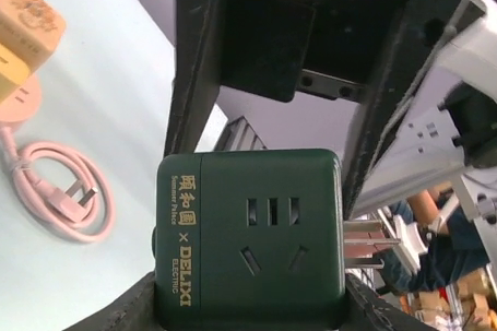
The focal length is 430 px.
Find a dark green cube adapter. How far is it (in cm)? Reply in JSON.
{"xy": [249, 231], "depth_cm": 12.6}
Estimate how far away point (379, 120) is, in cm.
16.6
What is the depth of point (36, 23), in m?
0.369
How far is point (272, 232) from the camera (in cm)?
12.6
